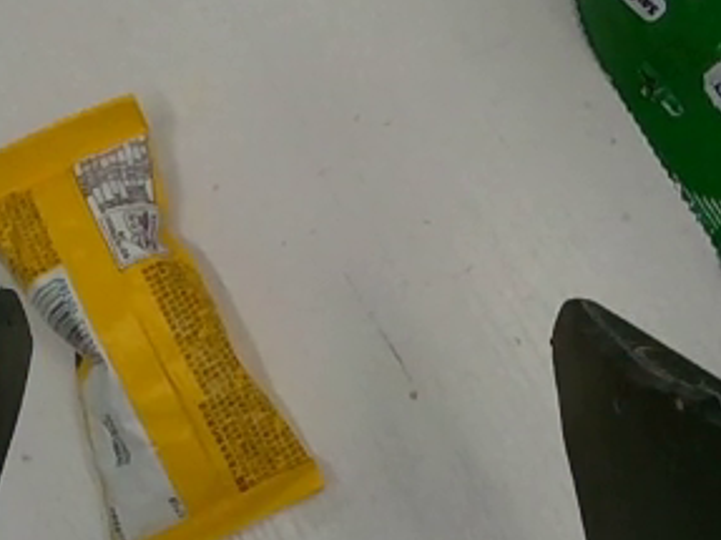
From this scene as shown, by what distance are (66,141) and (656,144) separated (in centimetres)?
18.0

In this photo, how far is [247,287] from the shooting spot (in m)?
0.306

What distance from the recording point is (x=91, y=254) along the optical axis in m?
0.282

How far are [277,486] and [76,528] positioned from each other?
0.216ft

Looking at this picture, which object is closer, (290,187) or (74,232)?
(74,232)

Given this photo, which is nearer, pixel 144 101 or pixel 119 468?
pixel 119 468

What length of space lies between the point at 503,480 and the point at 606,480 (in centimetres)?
16.6

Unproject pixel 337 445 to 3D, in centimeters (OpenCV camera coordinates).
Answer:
(-0.7, 5.2, 29.5)

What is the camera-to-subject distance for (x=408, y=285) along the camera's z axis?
0.989ft

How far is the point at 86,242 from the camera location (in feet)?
0.929

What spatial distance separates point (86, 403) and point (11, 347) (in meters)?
0.146

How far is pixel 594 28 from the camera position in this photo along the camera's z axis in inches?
11.90

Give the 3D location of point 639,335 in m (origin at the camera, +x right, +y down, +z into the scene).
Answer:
(0.036, 0.008, 0.129)

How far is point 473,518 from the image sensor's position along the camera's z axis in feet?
0.945

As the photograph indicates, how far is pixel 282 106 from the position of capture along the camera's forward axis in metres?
0.315

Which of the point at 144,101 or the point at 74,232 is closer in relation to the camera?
the point at 74,232

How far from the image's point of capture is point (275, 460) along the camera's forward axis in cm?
28.7

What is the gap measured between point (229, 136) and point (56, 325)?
8.1 cm

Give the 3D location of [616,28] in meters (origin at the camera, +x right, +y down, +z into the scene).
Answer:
(0.077, -0.073, 0.295)

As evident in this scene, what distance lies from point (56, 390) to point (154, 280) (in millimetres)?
55

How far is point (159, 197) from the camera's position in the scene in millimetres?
305
